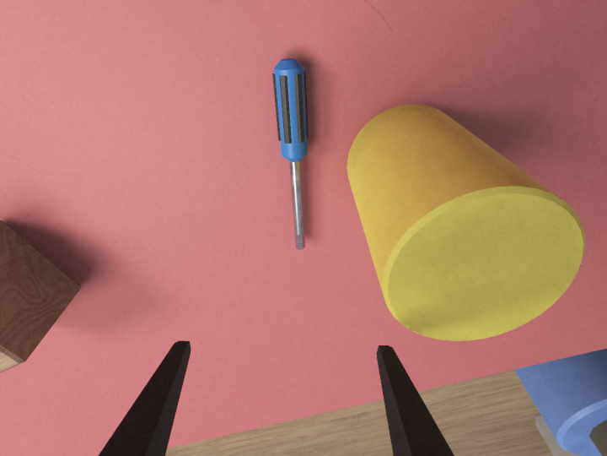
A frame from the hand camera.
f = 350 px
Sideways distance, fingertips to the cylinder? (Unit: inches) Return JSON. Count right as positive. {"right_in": 1.8}
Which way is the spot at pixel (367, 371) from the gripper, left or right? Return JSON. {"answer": "right"}
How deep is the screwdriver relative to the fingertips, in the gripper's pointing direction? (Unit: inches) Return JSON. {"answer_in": 3.1}
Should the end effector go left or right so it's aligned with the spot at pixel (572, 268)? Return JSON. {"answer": "right"}
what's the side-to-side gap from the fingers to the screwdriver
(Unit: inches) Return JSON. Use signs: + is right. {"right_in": 0.1}
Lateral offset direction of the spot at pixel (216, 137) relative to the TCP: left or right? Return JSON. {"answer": "left"}
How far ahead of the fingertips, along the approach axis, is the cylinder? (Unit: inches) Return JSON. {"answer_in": 0.2}
